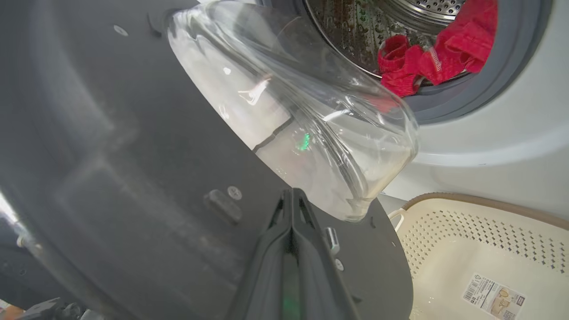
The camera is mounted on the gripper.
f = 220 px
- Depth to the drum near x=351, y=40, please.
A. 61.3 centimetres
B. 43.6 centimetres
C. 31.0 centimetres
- B.
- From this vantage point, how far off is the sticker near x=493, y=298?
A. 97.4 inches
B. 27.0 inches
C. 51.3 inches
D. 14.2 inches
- D.
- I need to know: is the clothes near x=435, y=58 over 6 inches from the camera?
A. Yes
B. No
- A.
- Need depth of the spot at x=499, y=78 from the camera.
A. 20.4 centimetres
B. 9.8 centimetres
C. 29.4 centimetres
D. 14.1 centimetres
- A.
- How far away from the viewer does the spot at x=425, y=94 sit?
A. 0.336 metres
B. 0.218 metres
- A.
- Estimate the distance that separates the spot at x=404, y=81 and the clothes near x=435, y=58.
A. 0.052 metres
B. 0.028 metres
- A.
